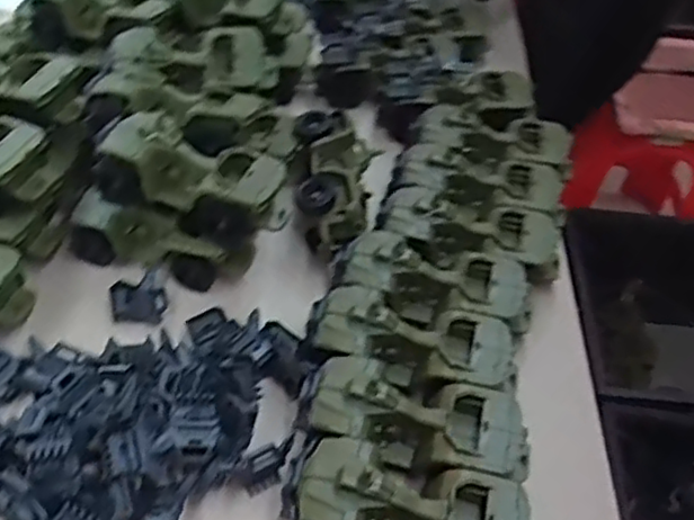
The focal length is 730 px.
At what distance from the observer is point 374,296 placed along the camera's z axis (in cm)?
67.3

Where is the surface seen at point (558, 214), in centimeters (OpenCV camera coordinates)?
(22.6, -4.9, 79.6)

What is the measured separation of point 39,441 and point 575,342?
528 mm

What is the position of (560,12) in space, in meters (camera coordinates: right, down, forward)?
(0.435, -0.505, 1.516)

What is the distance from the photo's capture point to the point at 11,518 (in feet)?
1.86

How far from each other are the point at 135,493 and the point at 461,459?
0.854ft

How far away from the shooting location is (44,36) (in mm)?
901

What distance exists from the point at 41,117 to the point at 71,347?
0.25 metres

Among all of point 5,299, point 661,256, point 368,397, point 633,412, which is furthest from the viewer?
point 661,256

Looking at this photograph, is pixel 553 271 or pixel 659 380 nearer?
pixel 553 271

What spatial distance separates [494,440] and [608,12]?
1.11 meters

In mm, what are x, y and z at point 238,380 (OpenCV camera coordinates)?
(-97, 109, 653)

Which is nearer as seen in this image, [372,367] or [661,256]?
[372,367]

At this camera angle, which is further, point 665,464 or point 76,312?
point 665,464

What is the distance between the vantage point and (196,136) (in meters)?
0.76

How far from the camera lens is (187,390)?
62.4 cm

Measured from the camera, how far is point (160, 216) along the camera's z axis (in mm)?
735

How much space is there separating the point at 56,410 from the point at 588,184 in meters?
1.54

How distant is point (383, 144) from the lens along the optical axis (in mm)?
948

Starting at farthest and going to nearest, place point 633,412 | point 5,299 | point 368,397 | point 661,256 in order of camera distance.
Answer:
point 661,256
point 633,412
point 5,299
point 368,397

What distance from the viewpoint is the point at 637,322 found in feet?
4.97

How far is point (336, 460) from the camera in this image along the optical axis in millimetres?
567

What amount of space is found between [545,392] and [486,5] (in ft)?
1.97
